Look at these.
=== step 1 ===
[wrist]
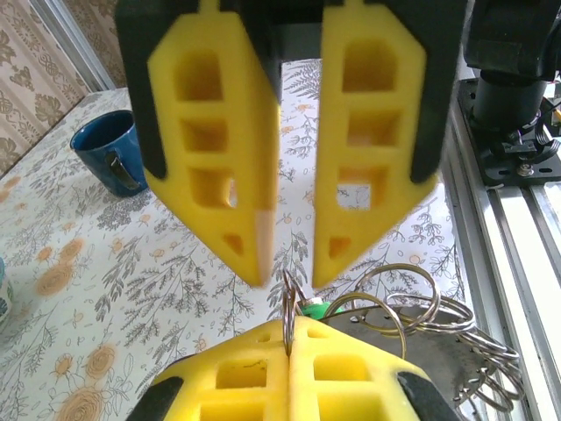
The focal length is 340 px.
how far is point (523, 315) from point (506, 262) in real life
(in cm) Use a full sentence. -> The Euclidean distance from point (506, 262) to point (523, 315) measures 4.7 centimetres.
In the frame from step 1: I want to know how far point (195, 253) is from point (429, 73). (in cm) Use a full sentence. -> Going straight from point (195, 253) to point (429, 73) covers 33.9 centimetres.
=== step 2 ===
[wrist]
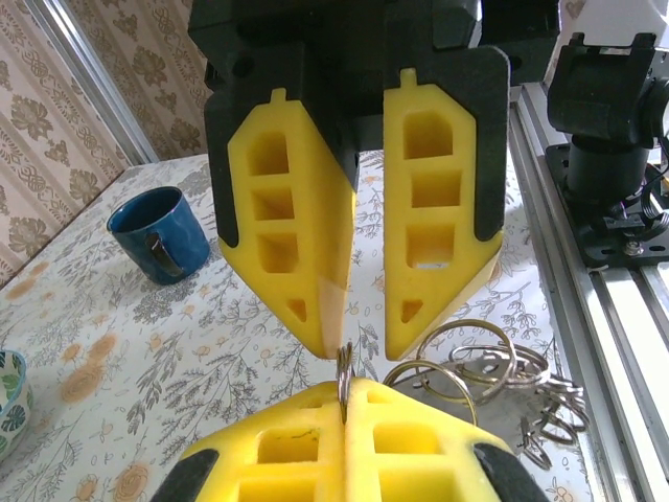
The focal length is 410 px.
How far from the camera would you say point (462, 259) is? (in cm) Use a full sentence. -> The image puts point (462, 259) at a depth of 8.9 centimetres.
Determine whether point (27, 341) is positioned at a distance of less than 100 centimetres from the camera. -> yes
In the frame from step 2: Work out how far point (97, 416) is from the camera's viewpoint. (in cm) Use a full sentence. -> The range from the camera to point (97, 416) is 36.2 centimetres.
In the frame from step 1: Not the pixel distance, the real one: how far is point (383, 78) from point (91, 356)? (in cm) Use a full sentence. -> The direct distance between point (383, 78) and point (91, 356) works out to 35.4 centimetres.
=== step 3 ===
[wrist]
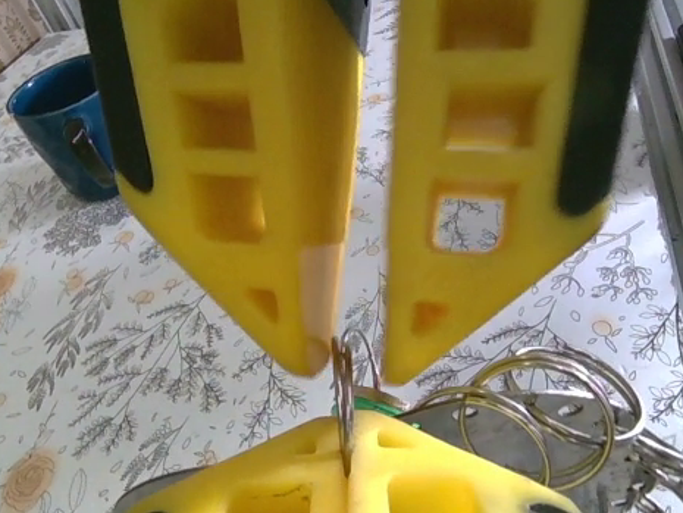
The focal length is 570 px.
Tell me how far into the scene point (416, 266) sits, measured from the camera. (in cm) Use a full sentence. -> Along the camera's viewing axis, point (416, 266) is 7.2 centimetres out.
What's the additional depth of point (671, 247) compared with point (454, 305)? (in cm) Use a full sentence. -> Along the optical axis, point (671, 247) is offset behind point (454, 305) by 23.4 centimetres.
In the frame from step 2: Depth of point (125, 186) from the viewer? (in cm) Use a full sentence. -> From the lens, point (125, 186) is about 75.1 centimetres away.
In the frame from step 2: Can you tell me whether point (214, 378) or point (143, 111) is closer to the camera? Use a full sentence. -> Point (214, 378) and point (143, 111) differ in depth, and the closer of them is point (214, 378).
